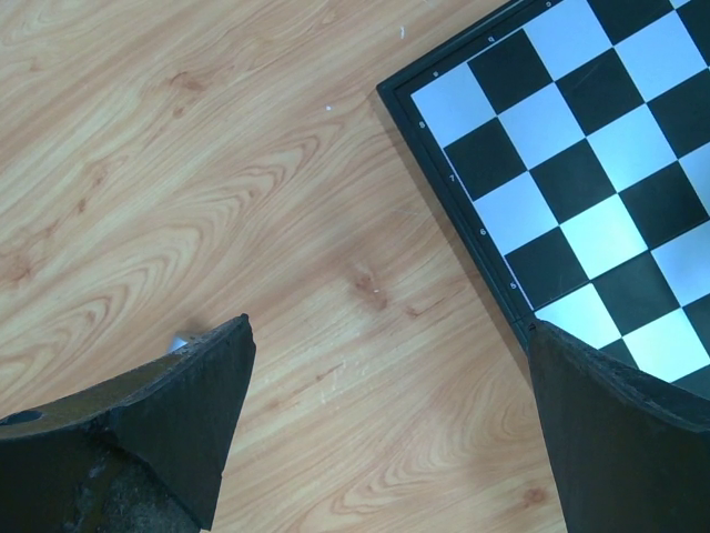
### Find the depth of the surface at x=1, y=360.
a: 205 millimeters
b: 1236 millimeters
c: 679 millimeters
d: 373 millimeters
d

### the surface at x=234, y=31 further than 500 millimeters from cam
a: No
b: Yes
a

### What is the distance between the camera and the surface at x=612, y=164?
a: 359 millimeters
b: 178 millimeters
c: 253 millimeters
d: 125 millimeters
c

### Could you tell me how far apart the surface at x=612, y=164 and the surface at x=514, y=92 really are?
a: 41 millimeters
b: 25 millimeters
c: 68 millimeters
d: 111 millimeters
c

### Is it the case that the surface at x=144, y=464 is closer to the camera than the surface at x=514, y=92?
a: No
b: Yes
b

